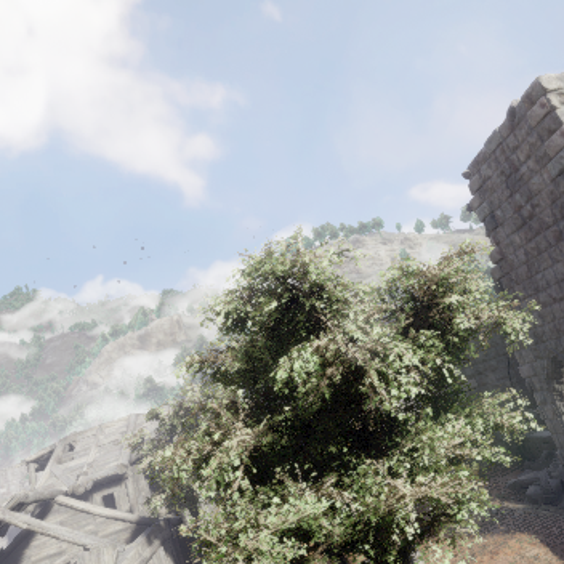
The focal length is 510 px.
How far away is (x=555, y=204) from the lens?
11.6m

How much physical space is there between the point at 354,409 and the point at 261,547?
288 centimetres

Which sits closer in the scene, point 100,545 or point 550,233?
point 550,233

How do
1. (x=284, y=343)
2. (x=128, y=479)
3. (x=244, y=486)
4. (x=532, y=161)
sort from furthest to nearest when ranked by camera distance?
(x=128, y=479)
(x=532, y=161)
(x=284, y=343)
(x=244, y=486)

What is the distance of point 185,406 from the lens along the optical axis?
867 inches

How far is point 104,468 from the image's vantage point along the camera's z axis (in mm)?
28059

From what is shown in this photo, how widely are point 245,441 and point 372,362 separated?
7.11ft

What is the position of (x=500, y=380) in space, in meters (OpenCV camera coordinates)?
(8.59, 3.82, 19.91)

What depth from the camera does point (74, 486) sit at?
89.0 feet

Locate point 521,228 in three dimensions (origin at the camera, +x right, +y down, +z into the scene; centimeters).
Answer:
(627, -142, 1313)

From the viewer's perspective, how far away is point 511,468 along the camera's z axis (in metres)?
18.2

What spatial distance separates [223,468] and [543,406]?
1156 centimetres

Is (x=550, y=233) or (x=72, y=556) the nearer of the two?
(x=550, y=233)

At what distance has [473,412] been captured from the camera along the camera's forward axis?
8279 mm

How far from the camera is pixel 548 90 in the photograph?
35.7 feet

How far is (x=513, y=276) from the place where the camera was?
46.4 ft

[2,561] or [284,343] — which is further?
[2,561]

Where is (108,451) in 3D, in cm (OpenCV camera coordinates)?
(-983, 956, 2986)

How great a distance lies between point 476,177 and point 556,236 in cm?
325

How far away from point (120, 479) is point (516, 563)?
2212 centimetres

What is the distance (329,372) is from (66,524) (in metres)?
22.8

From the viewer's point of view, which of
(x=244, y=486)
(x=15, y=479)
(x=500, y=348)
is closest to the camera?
(x=244, y=486)

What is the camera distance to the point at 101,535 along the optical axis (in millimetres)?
23810
